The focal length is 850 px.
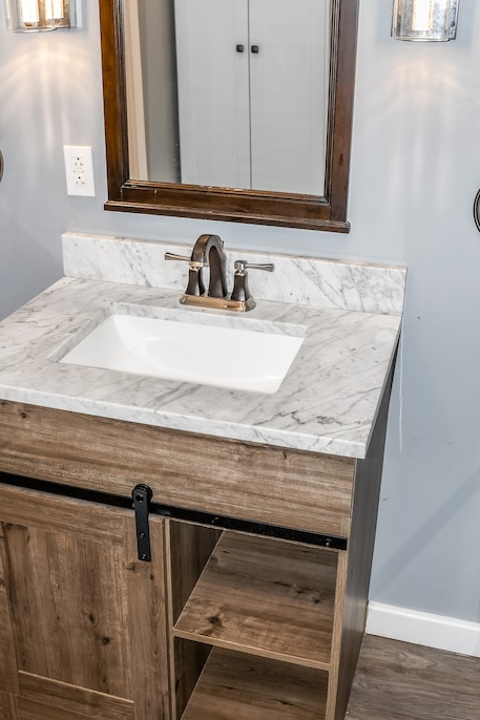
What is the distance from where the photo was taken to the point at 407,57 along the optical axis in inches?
65.0

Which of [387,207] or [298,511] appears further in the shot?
[387,207]

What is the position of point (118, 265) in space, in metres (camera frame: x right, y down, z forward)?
(-0.29, -0.23, 2.01)

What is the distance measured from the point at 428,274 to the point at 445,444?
1.38 ft

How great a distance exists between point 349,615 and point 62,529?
0.59 m

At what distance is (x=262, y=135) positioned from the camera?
1779 mm

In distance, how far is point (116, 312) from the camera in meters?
1.90

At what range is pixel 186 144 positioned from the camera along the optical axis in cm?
183

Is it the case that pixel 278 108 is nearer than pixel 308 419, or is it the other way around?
pixel 308 419

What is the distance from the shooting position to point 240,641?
5.57 ft

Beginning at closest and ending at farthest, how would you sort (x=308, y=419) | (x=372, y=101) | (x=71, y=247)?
(x=308, y=419), (x=372, y=101), (x=71, y=247)

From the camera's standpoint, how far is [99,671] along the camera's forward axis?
5.89ft

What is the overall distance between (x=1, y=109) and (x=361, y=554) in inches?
51.1

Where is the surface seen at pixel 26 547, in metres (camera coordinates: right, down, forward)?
(-0.43, 0.37, 1.71)

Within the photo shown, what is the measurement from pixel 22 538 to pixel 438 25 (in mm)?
1280

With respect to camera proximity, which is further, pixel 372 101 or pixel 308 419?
pixel 372 101

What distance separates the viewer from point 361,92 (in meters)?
1.70

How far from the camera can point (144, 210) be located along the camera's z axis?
1.93 m

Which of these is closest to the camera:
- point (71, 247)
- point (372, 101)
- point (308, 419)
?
point (308, 419)

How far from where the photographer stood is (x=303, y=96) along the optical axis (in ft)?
5.66

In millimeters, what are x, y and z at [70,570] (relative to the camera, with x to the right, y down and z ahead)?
(-335, 415, 1702)

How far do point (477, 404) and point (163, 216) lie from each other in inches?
32.8

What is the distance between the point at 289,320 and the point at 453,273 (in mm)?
367
